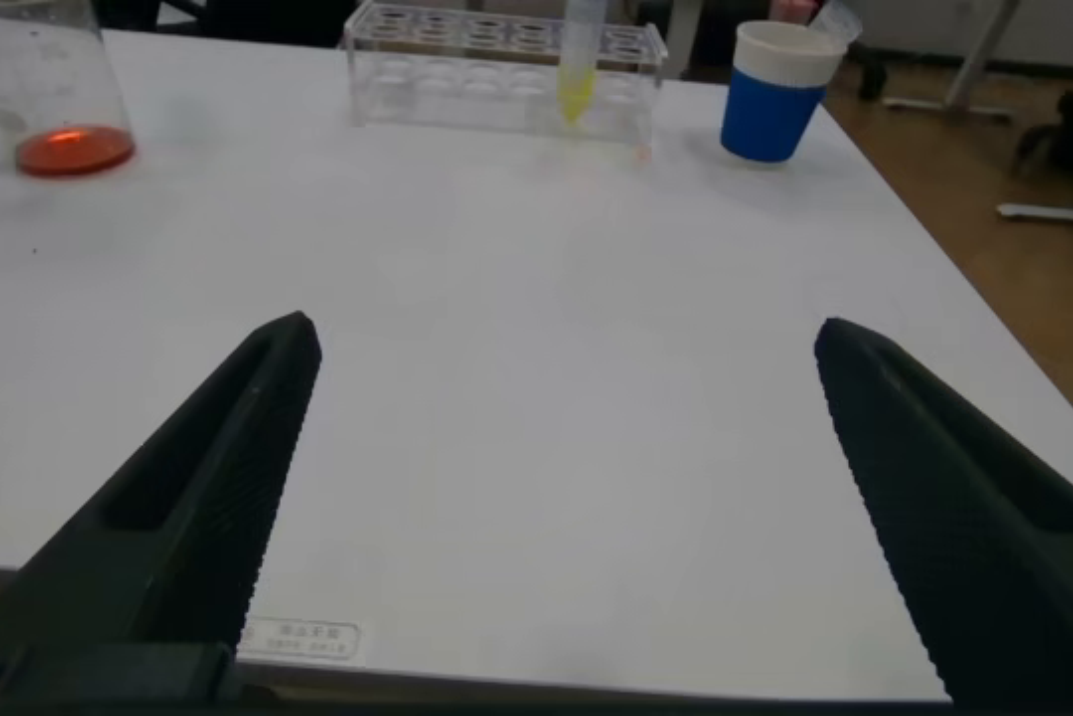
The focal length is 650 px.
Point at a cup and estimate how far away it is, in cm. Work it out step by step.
Location: (787, 58)
Opposite edges: (731, 85), (819, 100)
Span in the image = √((819 − 731)² + (100 − 85)²) = 89 px
True span ≈ 6.3 cm
Depth = focal length × true span / span in the image = 650 × 6.3 / 89 = 46.0 cm
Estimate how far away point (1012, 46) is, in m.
3.210
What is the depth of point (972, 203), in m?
2.115
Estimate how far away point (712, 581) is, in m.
0.240
